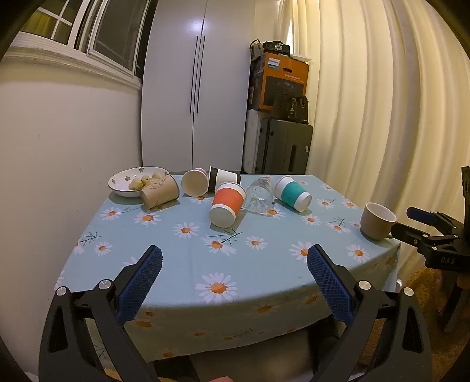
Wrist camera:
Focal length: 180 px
right or left: where does the tan mug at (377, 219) have to go to get to the orange cup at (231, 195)?
left

the spot where the white bowl at (119, 182) is: what camera-relative move (left/right, up/down, forward/back) gets the box at (276, 75) there? Measure in inches. Positive means left and down and forward.
[+28.6, +38.5, -29.4]

Is the orange cup too wide for the robot's fingers, which open to 5.9 inches? (yes/no)
No.

From what you can see on screen, is the orange cup up or down from the box at (276, 75)?
down

